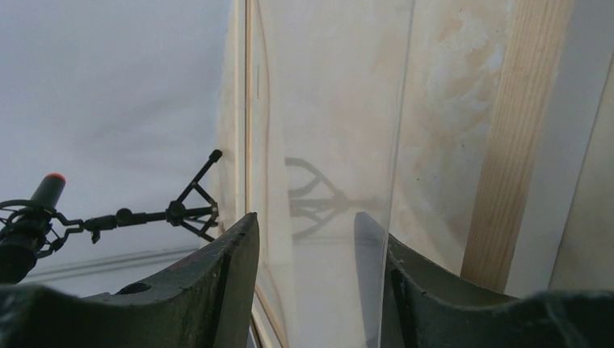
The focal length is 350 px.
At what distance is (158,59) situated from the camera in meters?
0.531

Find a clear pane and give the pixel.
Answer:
(330, 96)

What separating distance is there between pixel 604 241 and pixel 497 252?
3.1 centimetres

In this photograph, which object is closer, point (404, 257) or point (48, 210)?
point (404, 257)

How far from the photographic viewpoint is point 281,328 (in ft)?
1.145

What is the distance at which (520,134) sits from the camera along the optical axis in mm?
105

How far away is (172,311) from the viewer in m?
0.056

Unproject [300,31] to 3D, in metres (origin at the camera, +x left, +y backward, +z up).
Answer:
(0.004, -0.257, 0.105)

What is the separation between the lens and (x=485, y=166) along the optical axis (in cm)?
11.7

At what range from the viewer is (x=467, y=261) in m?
0.124

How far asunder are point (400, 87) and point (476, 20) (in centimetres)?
4.4

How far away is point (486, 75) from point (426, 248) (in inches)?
2.92

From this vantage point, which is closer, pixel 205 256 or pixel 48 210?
pixel 205 256

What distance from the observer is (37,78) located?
505 mm

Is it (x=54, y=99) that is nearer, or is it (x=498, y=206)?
(x=498, y=206)

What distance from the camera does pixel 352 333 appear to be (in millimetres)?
216

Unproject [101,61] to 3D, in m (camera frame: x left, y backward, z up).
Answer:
(0.298, -0.509, 0.163)

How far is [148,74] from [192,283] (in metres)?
0.551
